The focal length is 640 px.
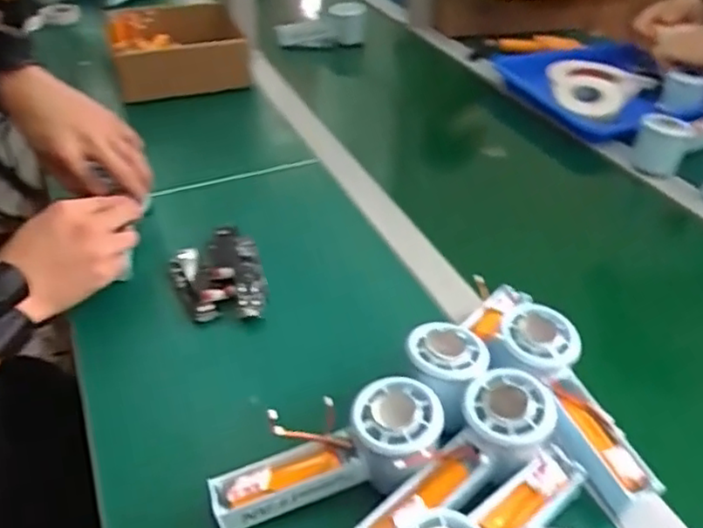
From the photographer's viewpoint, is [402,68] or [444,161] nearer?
[402,68]

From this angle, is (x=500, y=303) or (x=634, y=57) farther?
(x=634, y=57)

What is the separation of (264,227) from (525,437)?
1.398 feet

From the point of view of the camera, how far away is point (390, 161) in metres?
1.50

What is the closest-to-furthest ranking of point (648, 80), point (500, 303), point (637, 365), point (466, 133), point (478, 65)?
1. point (500, 303)
2. point (648, 80)
3. point (478, 65)
4. point (466, 133)
5. point (637, 365)

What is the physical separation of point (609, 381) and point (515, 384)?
1.28m

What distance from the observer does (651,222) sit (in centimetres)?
133.2

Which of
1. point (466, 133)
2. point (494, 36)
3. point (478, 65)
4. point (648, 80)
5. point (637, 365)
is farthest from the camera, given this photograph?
point (637, 365)

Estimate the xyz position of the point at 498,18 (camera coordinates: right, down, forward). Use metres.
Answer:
(0.266, -0.443, 1.121)

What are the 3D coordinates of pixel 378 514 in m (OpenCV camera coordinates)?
(0.017, 0.150, 0.403)

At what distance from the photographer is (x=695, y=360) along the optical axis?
1409 mm

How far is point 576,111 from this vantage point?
2.873 feet

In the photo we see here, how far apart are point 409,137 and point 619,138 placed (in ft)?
2.14

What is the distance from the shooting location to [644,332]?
148.5 centimetres

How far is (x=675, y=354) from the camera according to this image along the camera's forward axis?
56.78 inches

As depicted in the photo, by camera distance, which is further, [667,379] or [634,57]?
[667,379]

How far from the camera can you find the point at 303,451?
435mm

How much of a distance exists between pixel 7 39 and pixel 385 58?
74.8 centimetres

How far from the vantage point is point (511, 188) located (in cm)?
145.3

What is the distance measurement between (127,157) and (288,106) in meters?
0.47

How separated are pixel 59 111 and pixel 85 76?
440mm

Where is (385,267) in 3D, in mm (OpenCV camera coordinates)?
(40, 3, 741)

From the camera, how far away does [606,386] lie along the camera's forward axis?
1.60 meters
